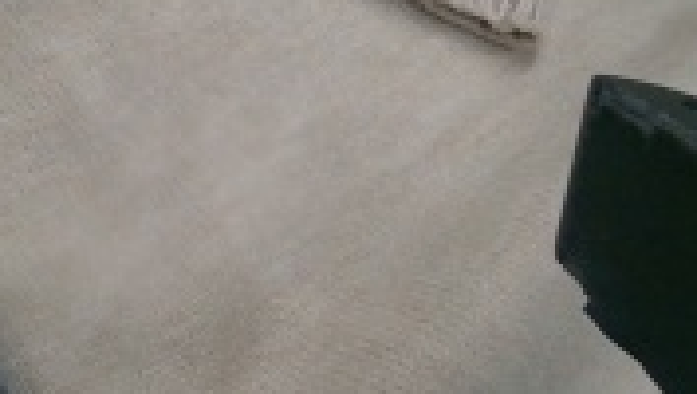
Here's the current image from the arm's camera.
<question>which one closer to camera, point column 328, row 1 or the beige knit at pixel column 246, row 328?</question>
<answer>beige knit at pixel column 246, row 328</answer>
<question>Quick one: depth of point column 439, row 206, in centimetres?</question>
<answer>14.9</answer>
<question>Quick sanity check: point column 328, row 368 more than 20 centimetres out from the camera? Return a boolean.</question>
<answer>False</answer>
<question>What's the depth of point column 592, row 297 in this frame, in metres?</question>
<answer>0.105</answer>
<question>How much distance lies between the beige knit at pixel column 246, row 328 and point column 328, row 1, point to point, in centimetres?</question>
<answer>7.0</answer>
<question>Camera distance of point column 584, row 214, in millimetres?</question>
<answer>105</answer>
